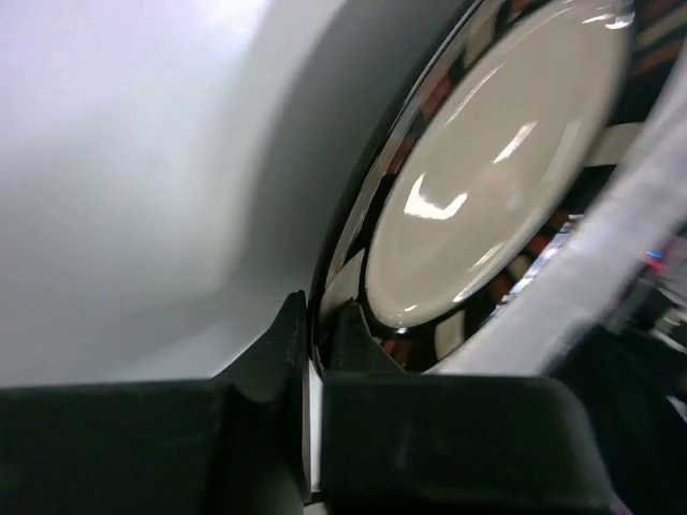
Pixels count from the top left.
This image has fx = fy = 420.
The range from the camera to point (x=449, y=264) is 21.0 cm.
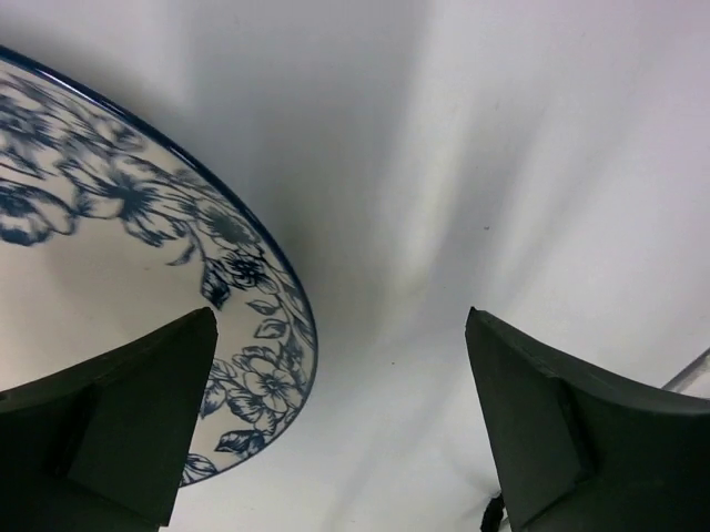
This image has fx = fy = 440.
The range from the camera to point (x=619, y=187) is 15.6 cm.
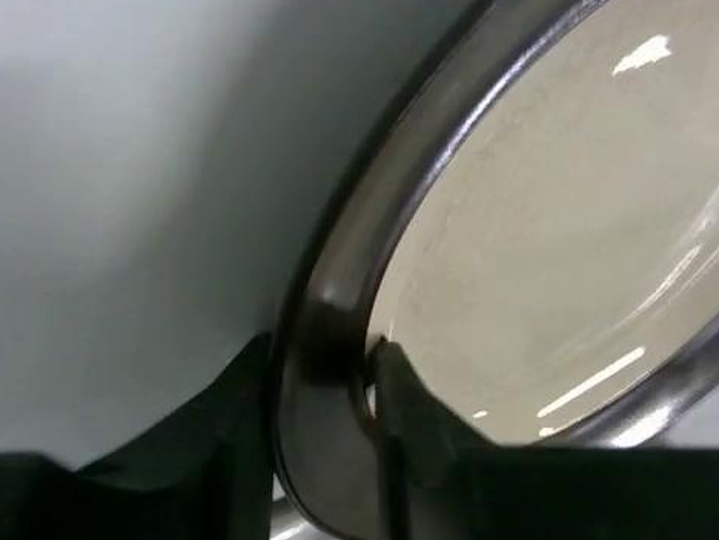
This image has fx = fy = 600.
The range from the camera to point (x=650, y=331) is 20.6 cm.
